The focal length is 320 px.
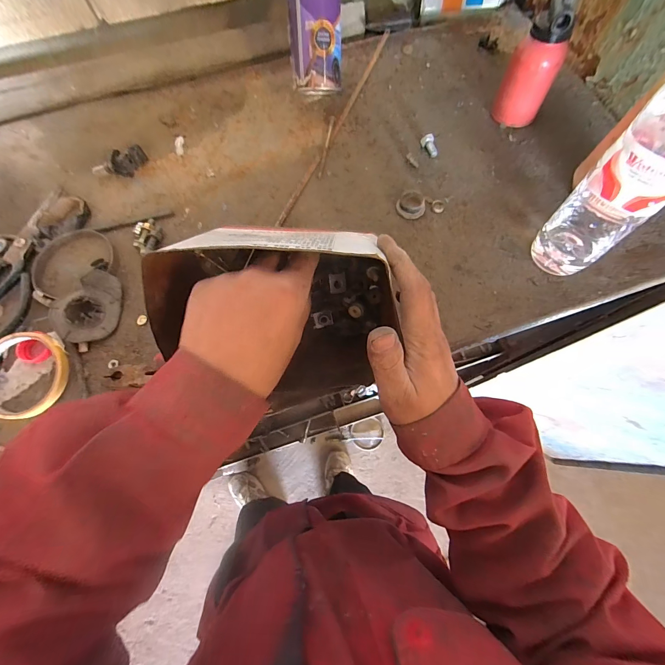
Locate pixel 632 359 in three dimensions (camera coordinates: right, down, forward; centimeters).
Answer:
(50.3, 4.5, 52.8)

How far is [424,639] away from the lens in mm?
210

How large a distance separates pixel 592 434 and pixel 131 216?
3.706 feet

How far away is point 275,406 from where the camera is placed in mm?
307

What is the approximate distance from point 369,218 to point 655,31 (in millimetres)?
408

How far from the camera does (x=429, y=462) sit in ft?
0.764

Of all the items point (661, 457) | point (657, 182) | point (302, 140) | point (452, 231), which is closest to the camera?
point (657, 182)

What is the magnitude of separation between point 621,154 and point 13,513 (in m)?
0.439

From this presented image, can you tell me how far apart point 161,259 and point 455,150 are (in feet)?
1.311

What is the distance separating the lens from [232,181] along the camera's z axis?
416 mm

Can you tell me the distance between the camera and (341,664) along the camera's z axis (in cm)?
20.9

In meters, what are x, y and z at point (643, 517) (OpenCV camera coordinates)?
(1.188, 0.706, 1.207)

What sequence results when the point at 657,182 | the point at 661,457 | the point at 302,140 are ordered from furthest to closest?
the point at 661,457
the point at 302,140
the point at 657,182

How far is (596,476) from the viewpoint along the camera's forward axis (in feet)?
4.055

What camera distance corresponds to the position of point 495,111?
0.430 metres

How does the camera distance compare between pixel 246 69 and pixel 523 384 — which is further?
pixel 523 384

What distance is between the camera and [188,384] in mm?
182

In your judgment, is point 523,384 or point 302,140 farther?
point 523,384

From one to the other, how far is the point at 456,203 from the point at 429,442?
307 millimetres

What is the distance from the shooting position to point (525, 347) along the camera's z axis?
746 millimetres

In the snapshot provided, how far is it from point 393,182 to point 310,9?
22.2 cm

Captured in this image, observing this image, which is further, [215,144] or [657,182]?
[215,144]

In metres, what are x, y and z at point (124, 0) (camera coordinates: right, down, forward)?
(-0.270, -0.431, 0.409)
